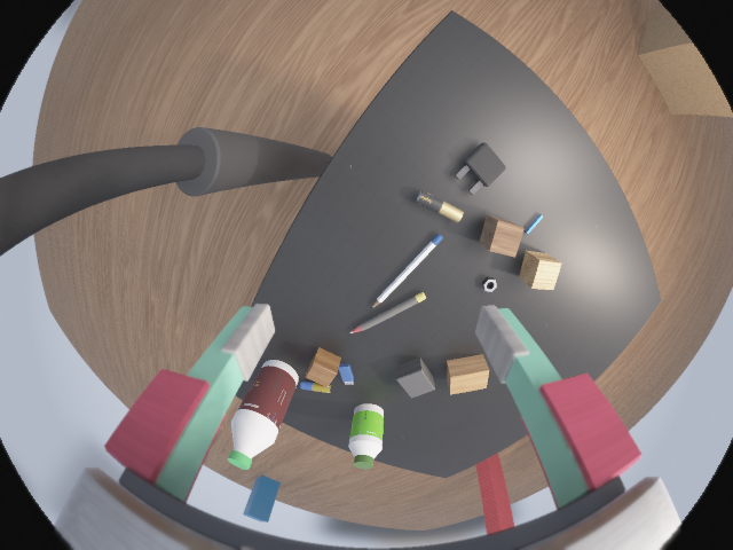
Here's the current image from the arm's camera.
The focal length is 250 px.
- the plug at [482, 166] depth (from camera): 22.1 cm
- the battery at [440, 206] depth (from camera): 24.3 cm
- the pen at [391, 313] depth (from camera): 30.4 cm
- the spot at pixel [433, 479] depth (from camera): 177.1 cm
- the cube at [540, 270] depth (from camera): 23.7 cm
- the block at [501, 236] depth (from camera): 22.9 cm
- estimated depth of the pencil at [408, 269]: 28.1 cm
